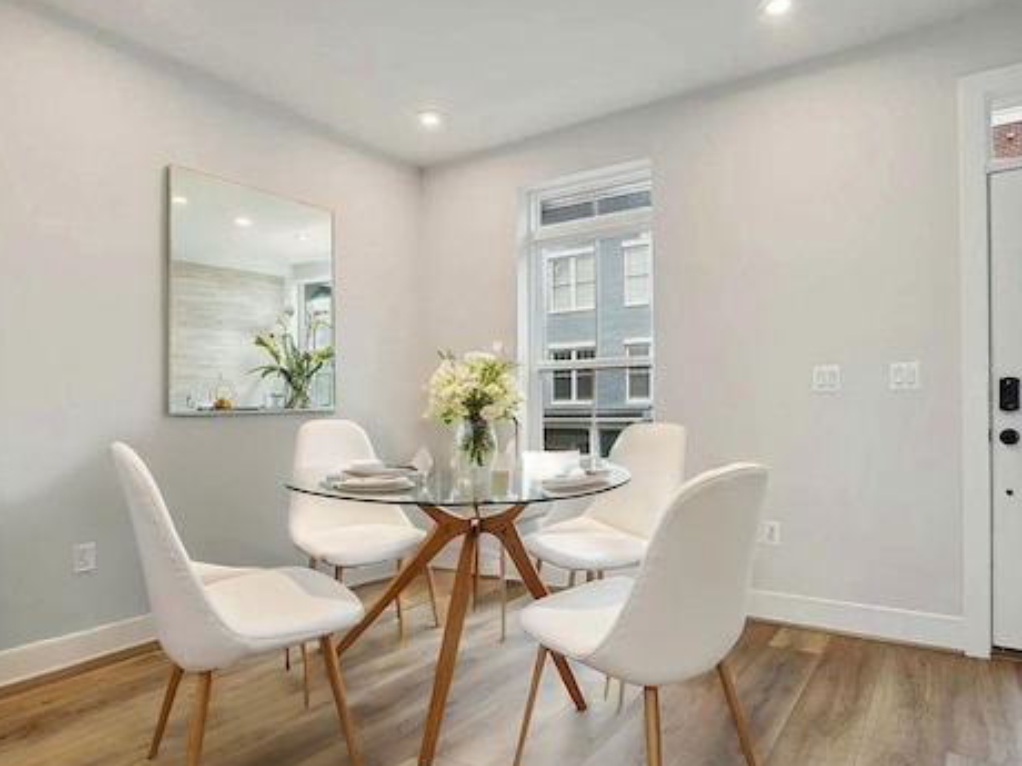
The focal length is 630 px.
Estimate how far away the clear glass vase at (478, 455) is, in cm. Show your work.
Endpoints: (477, 418), (477, 502)
Actual size ~ 31.5 cm
Size in pixels = 502 - 418 = 84 px
Depth = focal length * actual size / size in pixels = 630 * 31.5 / 84 = 236.2 cm
